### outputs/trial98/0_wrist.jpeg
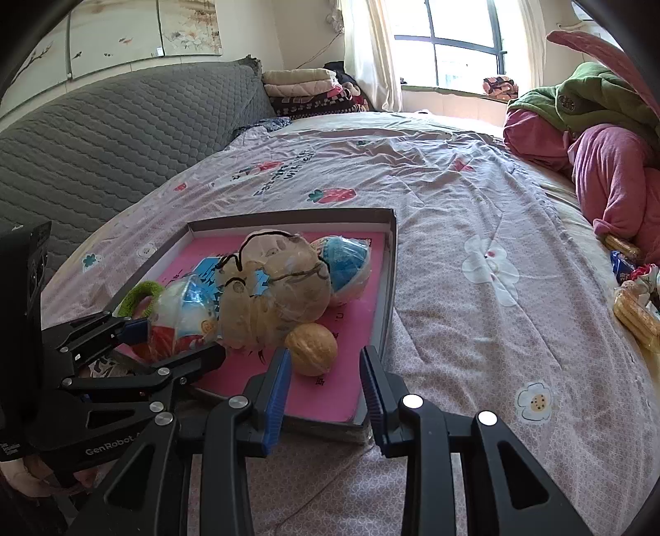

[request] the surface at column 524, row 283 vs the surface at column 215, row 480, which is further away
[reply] surface at column 524, row 283
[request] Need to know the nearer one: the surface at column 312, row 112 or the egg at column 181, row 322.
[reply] egg at column 181, row 322
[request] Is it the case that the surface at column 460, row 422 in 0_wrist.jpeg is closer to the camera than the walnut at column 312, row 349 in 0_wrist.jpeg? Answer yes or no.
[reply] Yes.
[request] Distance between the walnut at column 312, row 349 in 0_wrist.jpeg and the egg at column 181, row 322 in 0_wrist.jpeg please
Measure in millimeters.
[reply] 84
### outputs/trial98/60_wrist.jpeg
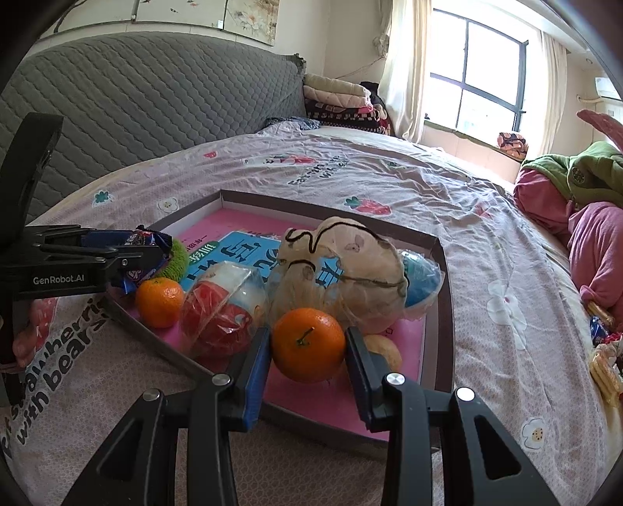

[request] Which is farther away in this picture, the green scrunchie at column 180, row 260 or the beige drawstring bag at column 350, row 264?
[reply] green scrunchie
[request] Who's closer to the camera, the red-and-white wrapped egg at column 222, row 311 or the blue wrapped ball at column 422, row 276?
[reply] red-and-white wrapped egg
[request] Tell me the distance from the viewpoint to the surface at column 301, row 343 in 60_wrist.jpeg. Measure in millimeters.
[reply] 101
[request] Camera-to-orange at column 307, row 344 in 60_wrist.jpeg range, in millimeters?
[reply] 101
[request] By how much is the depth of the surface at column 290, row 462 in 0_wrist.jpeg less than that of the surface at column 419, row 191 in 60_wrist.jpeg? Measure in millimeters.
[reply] 339
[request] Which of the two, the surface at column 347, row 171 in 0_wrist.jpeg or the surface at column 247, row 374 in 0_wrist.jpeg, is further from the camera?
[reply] surface at column 347, row 171 in 0_wrist.jpeg
